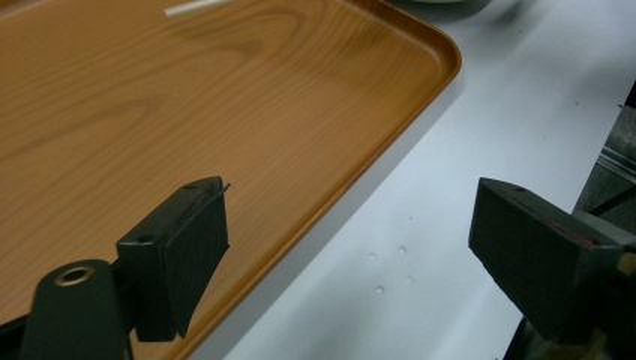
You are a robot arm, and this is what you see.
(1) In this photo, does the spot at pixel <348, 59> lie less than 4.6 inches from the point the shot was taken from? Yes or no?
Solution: No
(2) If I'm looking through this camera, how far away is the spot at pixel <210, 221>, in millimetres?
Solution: 86 millimetres
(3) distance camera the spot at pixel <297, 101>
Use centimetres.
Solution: 19.8 centimetres
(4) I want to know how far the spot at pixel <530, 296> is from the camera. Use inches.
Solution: 3.0 inches
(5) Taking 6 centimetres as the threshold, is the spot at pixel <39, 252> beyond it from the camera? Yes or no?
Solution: Yes
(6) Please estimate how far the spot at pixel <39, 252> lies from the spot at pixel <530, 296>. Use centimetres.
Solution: 18.3 centimetres
